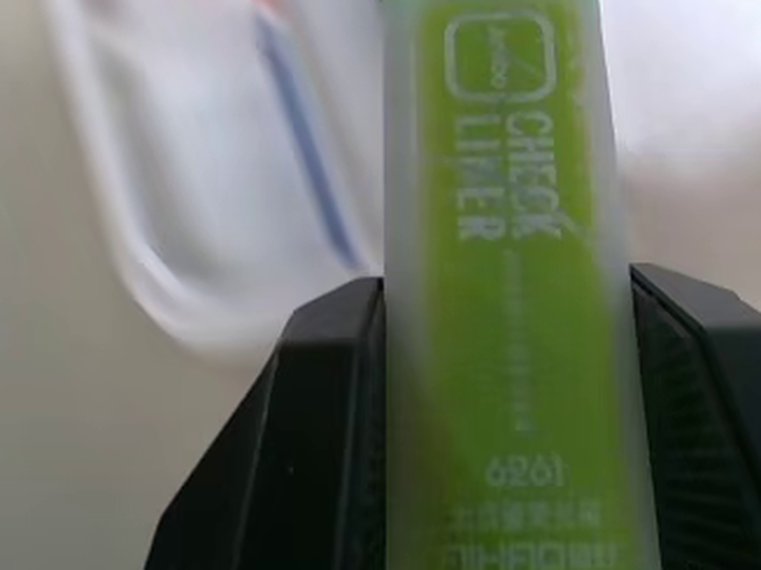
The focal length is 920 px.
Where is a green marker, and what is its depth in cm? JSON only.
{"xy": [522, 522], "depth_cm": 7.8}
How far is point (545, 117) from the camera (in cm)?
9.2
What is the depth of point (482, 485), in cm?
8.0
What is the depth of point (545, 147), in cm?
9.0
